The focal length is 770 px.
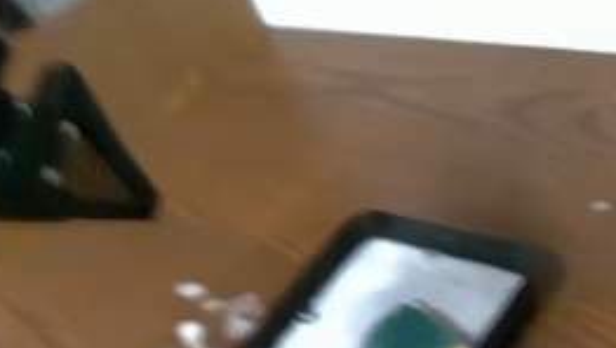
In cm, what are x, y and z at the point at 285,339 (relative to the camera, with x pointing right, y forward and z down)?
(-1.7, 61.3, 13.4)

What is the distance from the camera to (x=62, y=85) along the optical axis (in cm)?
31.8

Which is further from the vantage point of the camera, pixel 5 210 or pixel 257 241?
pixel 257 241

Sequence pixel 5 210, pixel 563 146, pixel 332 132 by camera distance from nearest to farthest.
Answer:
pixel 5 210 < pixel 563 146 < pixel 332 132

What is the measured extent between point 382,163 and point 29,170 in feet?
1.633

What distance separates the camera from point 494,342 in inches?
19.85

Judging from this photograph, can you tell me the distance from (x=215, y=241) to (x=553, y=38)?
16.05 inches

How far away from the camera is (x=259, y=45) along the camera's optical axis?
3.700 ft

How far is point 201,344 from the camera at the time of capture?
2.230 feet

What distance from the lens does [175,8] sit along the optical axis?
1.094 m

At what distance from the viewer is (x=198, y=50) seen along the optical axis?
112.9 cm

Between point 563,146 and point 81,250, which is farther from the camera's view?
point 81,250

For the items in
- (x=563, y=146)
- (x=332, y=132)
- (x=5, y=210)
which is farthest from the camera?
(x=332, y=132)

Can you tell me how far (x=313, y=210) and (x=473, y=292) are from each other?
0.236m

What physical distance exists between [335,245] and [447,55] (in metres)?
0.333

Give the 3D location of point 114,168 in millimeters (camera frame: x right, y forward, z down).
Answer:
(-82, 341, -2)

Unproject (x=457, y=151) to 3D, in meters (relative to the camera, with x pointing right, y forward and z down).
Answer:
(0.145, 0.731, -0.021)

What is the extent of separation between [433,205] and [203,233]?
26.0 cm

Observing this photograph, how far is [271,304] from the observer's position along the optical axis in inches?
26.68

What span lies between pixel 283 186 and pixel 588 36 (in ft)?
1.138

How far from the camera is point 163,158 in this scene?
99.2 centimetres

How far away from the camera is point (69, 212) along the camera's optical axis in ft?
1.066
